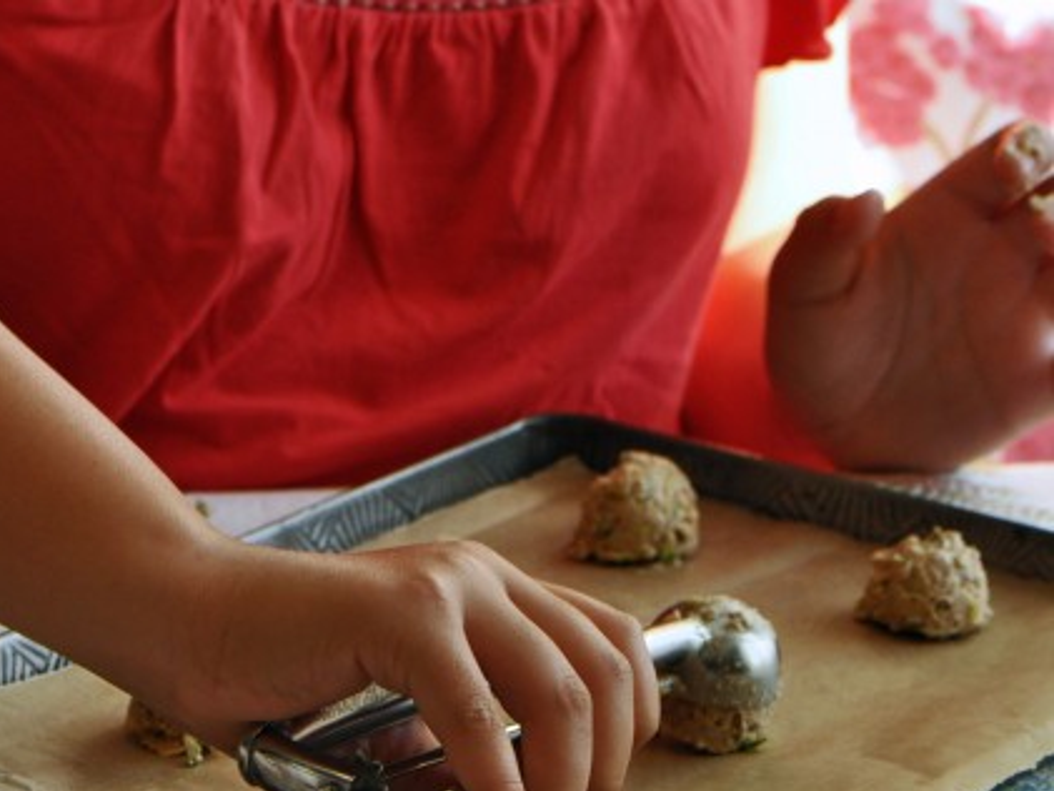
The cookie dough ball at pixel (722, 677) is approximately 4.1 centimetres in width.
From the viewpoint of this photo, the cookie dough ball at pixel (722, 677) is 116.1 centimetres away.
